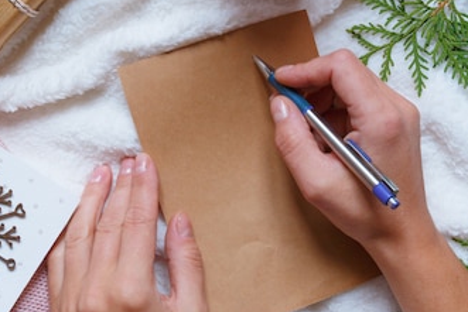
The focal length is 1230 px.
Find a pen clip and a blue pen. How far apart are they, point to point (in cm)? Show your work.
Pen clip: at (369, 161), depth: about 79.0 cm
Blue pen: at (338, 143), depth: about 79.0 cm
Difference in the image plane: about 2.3 cm
Depth difference = 79.0 - 79.0 = 0.0 cm
Distance = sqrt(difference in the image plane^2 + depth difference^2) = sqrt(2.3^2 + 0.0^2) = 2.3 cm
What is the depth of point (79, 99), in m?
0.858
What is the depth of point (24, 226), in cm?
84.1
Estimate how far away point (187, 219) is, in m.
0.844
